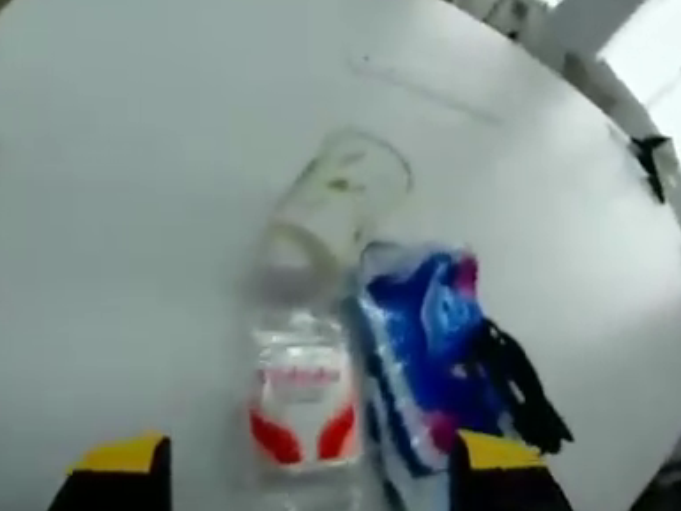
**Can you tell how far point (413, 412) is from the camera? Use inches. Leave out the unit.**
8.2

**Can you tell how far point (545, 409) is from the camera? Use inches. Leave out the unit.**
9.4

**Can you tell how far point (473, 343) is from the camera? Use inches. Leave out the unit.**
9.4

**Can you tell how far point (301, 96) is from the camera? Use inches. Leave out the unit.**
13.3

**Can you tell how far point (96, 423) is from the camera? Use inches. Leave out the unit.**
5.7

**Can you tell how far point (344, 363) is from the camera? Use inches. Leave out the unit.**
6.5

